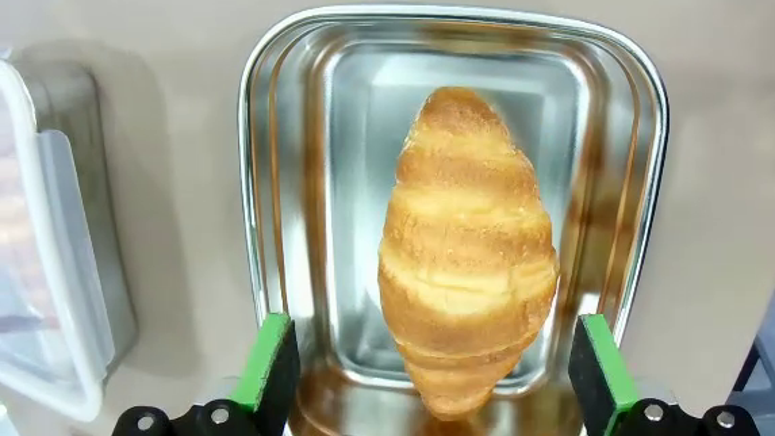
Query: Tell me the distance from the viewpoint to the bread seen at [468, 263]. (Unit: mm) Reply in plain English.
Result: The distance between the lens and the bread seen at [468, 263] is 158 mm.
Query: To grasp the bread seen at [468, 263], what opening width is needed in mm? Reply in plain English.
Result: For the bread seen at [468, 263], the width is 63 mm.
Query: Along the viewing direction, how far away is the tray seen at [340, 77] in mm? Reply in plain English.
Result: The range from the camera to the tray seen at [340, 77] is 185 mm.
